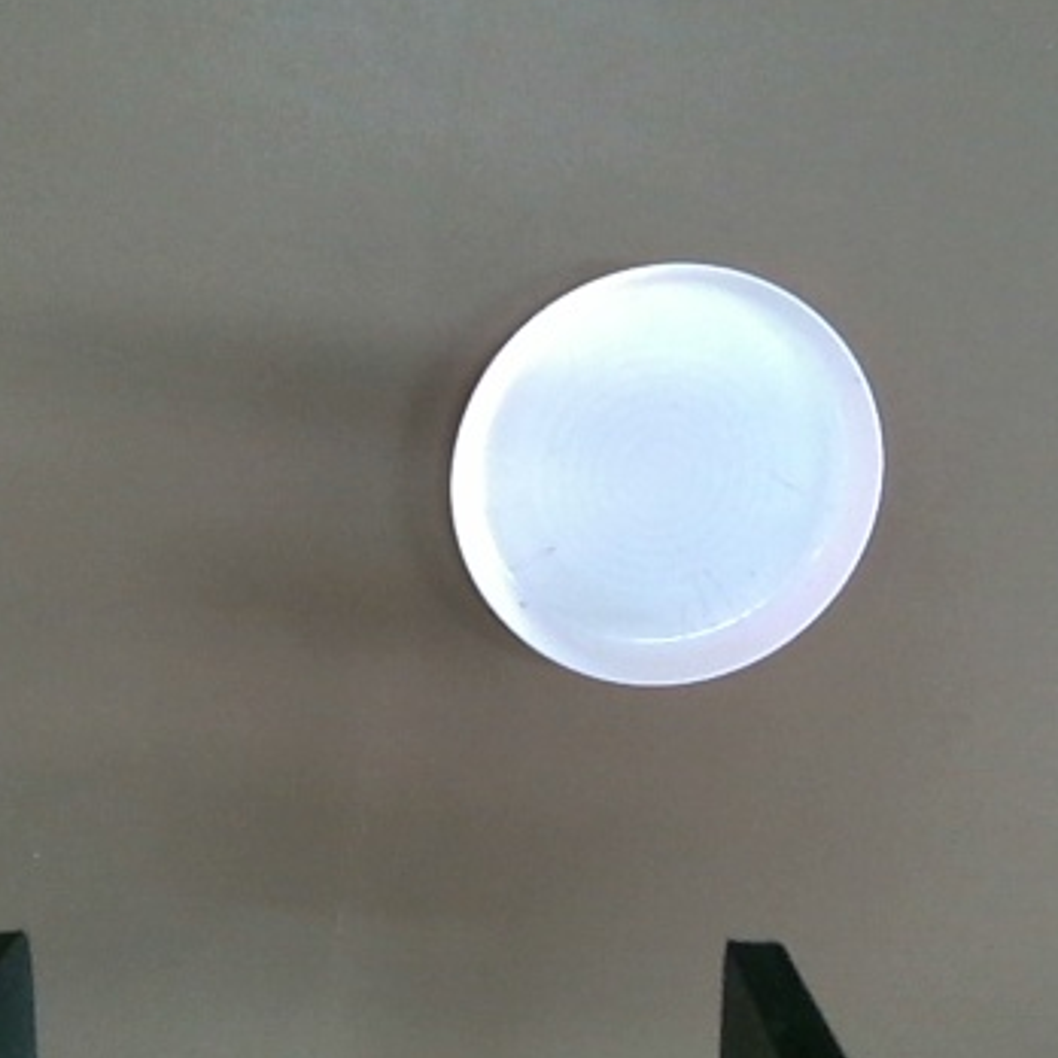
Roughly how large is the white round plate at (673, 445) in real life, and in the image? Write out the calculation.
True size ≈ 18.4 cm
Edge pixels: (454, 474), (880, 474)
Apparent size = 880 - 454 = 426 px
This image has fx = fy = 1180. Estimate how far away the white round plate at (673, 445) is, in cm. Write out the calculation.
Depth = focal length × true size / apparent size = 1180 × 18.4 / 426 = 51.0 cm
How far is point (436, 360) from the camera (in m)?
0.495
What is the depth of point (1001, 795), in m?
0.572
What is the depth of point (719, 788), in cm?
56.4
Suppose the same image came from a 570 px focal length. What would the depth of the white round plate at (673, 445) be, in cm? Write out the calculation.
Depth = focal length × true size / apparent size = 570 × 18.4 / 426 = 24.6 cm
